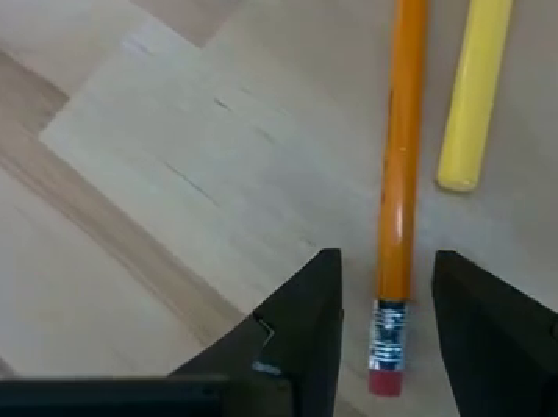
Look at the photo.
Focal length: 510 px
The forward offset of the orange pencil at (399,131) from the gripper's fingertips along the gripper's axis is 0.02 m.
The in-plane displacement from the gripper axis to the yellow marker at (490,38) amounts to 0.02 m to the right and 0.05 m up.
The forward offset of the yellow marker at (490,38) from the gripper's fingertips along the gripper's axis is 0.03 m.
